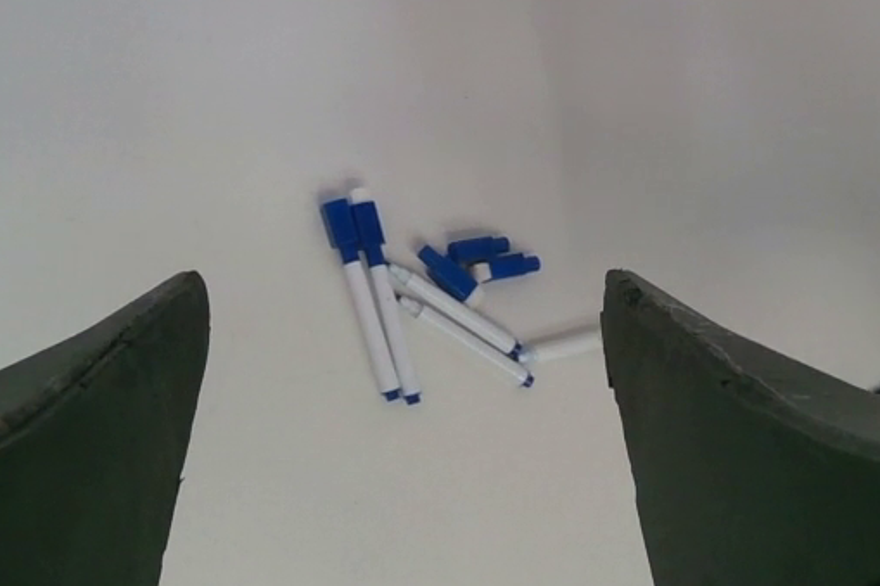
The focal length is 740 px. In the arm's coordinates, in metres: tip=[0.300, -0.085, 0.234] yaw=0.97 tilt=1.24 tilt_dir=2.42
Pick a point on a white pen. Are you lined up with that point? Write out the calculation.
White pen: pixel (417, 286)
Where the gripper would land, going straight down: (257, 385)
Gap right in the picture: about 0.079 m
Gap up in the picture: about 0.051 m
Picture right, in the arm's axes = (cos(yaw), sin(yaw)) = (cos(0.97), sin(0.97)) = (0.565, 0.825)
Picture up, in the arm's axes = (-sin(yaw), cos(yaw)) = (-0.825, 0.565)
Move = gap right * picture right + gap up * picture up = 0.079 * (0.565, 0.825) + 0.051 * (-0.825, 0.565) = (0.003, 0.094) m
New position = tip + move = (0.300, -0.085) + (0.003, 0.094) = (0.303, 0.009) m
Distance to move = sqrt(0.003^2 + 0.094^2) = 0.094 m
Lined up (within 0.02 m)? 0.094 >= 0.02, so no
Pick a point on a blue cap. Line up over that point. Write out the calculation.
Blue cap: pixel (336, 211)
Where the gripper would land, going straight down: (257, 385)
Gap right in the picture: about 0.033 m
Gap up in the picture: about 0.086 m
Picture right, in the arm's axes = (cos(yaw), sin(yaw)) = (cos(0.97), sin(0.97)) = (0.565, 0.825)
Picture up, in the arm's axes = (-sin(yaw), cos(yaw)) = (-0.825, 0.565)
Move = gap right * picture right + gap up * picture up = 0.033 * (0.565, 0.825) + 0.086 * (-0.825, 0.565) = (-0.052, 0.076) m
New position = tip + move = (0.300, -0.085) + (-0.052, 0.076) = (0.248, -0.009) m
Distance to move = sqrt((-0.052)^2 + 0.076^2) = 0.092 m
Lined up already (within 0.02 m)? 0.092 >= 0.02, so no
